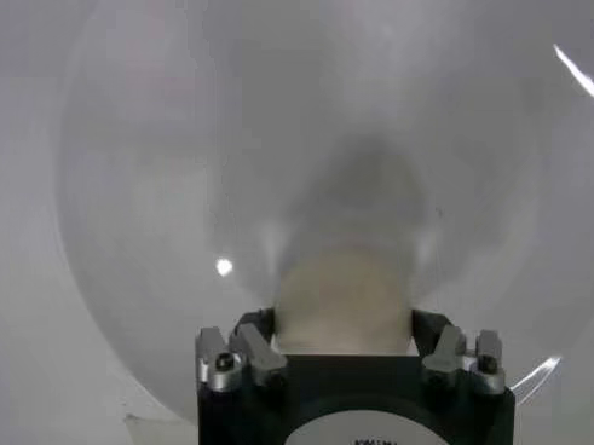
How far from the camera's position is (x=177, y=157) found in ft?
0.734

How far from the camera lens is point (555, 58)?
0.218m

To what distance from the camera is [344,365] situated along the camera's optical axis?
15.3 cm

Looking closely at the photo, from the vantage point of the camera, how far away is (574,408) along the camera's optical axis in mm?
246

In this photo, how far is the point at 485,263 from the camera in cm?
23.6

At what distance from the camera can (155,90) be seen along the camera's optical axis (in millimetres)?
216

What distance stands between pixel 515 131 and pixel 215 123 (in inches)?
6.93

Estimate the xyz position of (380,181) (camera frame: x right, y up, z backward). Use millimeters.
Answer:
(50, 24, -231)

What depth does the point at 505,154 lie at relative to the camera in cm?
23.0

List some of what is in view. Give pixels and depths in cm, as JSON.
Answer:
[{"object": "bun", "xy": [342, 302], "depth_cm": 21.8}]

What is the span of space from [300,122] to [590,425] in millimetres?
273

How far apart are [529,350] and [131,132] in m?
0.269

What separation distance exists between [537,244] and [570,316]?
52 millimetres

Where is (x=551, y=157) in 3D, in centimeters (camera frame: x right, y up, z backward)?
(15.3, 3.9, -22.8)

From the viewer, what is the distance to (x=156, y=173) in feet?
0.730
